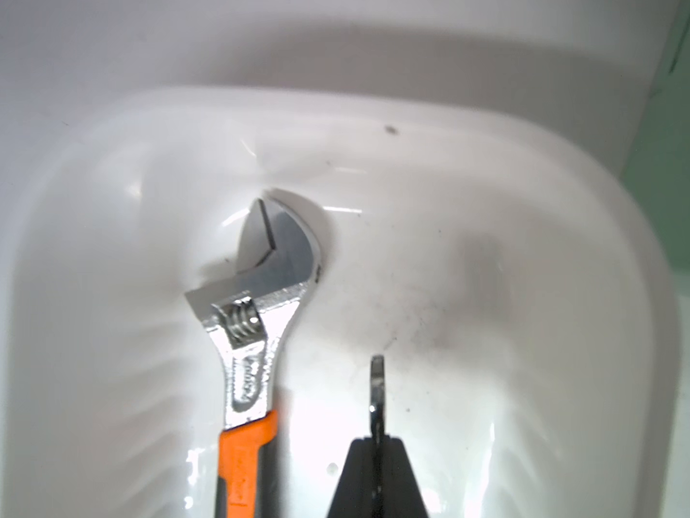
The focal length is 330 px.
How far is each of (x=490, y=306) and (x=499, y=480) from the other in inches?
2.63

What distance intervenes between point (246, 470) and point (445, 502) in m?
0.082

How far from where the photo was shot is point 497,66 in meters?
0.124

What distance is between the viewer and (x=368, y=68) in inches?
5.16

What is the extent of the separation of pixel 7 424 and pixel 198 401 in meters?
0.063

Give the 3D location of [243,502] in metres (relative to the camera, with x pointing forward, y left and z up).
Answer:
(0.128, 0.039, -0.089)

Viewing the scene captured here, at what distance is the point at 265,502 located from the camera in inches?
5.19

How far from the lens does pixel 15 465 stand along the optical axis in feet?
0.307

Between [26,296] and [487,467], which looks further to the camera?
[487,467]

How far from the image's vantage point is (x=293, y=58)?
136mm

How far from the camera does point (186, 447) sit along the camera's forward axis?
0.148 m

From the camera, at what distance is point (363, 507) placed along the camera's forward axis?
6.7 centimetres

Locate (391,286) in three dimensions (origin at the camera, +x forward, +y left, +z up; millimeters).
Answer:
(130, -19, -10)

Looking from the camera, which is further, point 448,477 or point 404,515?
point 448,477

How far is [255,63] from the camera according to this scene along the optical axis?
0.139 meters

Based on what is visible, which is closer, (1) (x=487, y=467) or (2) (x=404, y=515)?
(2) (x=404, y=515)

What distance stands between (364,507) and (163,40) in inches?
6.87

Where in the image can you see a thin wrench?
[378, 383]
